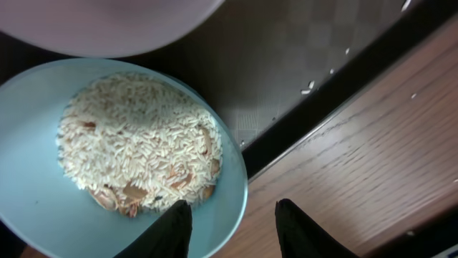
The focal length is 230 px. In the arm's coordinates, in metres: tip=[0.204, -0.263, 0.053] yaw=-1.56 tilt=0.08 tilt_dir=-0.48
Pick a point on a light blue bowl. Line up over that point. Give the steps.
Light blue bowl: pixel (51, 213)
Where the gripper would land: (226, 156)
Offset right in the image ≈ -0.099 m
Offset up in the image ≈ -0.027 m
Image right, in the arm's axes = (cos(yaw), sin(yaw)) = (cos(-1.56), sin(-1.56)) = (0.011, -1.000)
Image up, in the arm's axes = (-sin(yaw), cos(yaw)) = (1.000, 0.011)
Move = offset right × image right + offset up × image up = -0.099 × (0.011, -1.000) + (-0.027) × (1.000, 0.011) = (-0.028, 0.099) m
Target = tip + move = (0.204, -0.263) + (-0.028, 0.099) = (0.176, -0.164) m
Distance to move = √((-0.028)² + 0.099²) = 0.103 m
Already lined up (within 0.02 m)? 0.103 ≥ 0.02, so no
